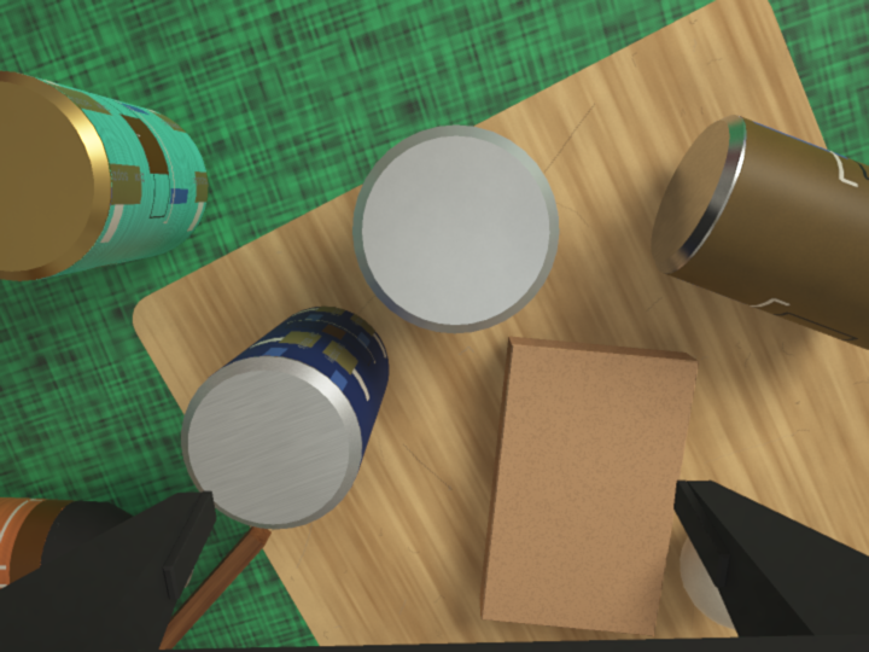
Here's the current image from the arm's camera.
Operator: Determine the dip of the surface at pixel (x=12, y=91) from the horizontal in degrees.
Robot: 1 degree.
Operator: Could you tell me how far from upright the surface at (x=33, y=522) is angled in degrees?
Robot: 28 degrees.
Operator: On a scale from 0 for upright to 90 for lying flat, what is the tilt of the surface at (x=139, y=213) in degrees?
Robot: 0 degrees.
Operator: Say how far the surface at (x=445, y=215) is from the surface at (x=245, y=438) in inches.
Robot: 4 in.
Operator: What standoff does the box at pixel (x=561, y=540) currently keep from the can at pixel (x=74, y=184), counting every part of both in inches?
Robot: 7 in.
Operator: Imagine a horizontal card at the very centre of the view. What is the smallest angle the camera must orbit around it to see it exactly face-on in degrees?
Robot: 11 degrees.
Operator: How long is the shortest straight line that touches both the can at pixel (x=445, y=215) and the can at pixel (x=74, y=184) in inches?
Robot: 3 in.
